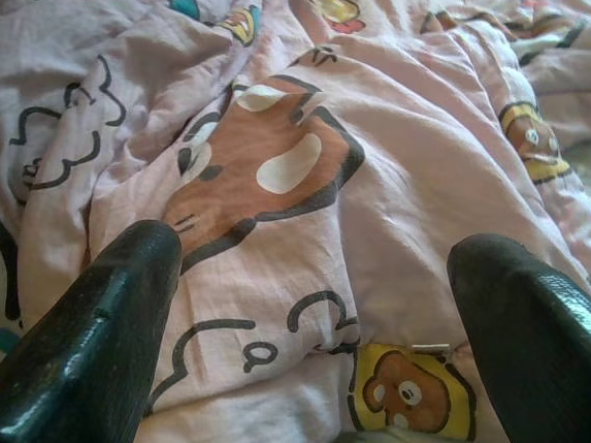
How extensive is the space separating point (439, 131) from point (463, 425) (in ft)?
0.575

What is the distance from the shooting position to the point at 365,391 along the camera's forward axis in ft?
0.807

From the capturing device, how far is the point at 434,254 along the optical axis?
0.244 metres

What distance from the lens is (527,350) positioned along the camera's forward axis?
0.072m

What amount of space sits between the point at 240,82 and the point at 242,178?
184 millimetres

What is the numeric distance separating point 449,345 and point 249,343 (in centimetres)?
12.2

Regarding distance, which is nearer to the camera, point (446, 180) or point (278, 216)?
point (278, 216)

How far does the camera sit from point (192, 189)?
0.880 feet

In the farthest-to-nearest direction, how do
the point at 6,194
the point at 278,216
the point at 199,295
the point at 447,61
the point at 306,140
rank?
the point at 447,61 > the point at 6,194 > the point at 306,140 > the point at 278,216 > the point at 199,295

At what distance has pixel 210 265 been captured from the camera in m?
0.211

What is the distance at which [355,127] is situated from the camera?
268 mm

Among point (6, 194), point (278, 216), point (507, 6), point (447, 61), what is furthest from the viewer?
point (507, 6)

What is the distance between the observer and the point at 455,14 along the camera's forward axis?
1.967ft

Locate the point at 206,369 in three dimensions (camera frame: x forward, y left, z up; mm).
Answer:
(177, 38, -63)

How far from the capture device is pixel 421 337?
245 mm

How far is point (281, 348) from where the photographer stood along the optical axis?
0.623ft

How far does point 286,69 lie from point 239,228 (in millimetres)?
218

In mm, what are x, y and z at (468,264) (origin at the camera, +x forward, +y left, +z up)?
(95, -39, -10)

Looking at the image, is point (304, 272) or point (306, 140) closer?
point (304, 272)

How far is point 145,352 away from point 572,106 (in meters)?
0.447

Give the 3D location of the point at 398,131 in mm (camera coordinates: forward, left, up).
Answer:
(270, -66, 57)

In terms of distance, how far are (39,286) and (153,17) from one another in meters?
0.243

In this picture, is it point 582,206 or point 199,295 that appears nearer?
point 199,295
